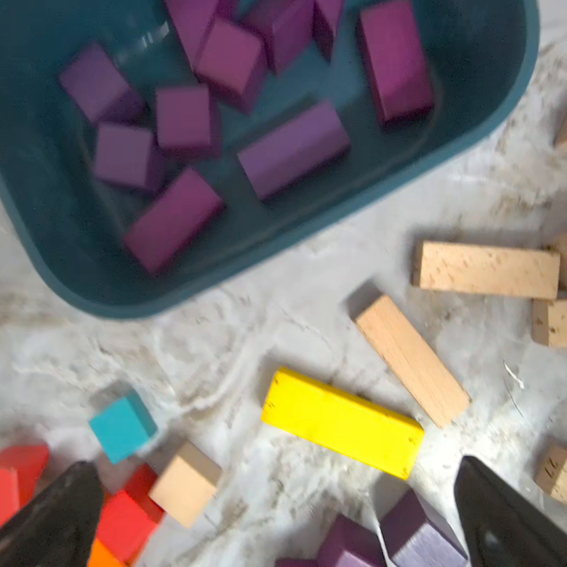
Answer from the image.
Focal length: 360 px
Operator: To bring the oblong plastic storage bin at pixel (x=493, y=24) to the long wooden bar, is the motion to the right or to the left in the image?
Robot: Left.
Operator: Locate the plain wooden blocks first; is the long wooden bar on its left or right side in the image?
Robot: Left.
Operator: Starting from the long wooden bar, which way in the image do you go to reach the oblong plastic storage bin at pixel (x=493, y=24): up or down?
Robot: Up.
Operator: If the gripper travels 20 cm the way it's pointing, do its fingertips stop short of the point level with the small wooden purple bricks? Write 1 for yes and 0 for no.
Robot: 0
